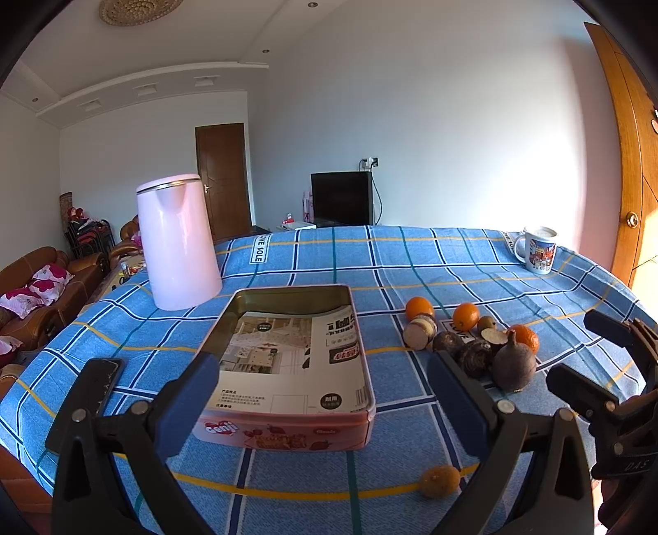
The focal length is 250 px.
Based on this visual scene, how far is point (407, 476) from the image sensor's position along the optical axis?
13.0 cm

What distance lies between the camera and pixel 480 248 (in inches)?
19.90

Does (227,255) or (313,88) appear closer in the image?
(227,255)

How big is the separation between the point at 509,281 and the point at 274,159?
3.442m

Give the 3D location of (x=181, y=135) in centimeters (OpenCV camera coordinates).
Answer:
(-233.5, -243.8, 319.0)

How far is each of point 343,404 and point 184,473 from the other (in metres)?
0.148

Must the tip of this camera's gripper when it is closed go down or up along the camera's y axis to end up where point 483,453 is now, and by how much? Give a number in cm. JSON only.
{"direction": "down", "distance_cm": 1.7}

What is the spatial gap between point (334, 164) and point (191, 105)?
123.92 inches

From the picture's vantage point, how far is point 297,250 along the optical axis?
517 millimetres

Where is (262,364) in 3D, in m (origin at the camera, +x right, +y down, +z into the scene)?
(-0.063, 0.088, 0.252)

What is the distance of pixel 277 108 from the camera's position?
2758mm

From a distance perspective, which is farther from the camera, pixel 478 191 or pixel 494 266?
pixel 478 191

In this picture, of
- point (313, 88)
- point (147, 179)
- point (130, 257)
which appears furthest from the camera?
point (147, 179)

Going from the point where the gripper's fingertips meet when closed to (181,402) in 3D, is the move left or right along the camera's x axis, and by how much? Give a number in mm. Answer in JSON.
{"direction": "left", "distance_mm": 48}

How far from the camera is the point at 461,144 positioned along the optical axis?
44.12 inches

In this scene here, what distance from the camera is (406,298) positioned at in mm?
369

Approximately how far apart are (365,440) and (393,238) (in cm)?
44.7

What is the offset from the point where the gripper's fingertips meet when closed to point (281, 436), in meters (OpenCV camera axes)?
(-0.028, 0.073, 0.019)

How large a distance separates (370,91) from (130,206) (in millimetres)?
3811

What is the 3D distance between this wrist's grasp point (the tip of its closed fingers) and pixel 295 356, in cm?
14.6

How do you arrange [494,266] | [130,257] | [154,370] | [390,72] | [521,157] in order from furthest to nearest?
1. [130,257]
2. [390,72]
3. [521,157]
4. [494,266]
5. [154,370]

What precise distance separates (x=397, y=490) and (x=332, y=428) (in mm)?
68

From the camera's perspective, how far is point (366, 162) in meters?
1.763

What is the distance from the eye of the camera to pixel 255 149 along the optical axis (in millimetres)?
3718

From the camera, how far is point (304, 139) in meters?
2.451

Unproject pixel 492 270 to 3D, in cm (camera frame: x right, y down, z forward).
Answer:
(36.3, -2.3, 44.5)

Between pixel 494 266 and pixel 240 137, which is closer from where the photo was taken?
pixel 494 266
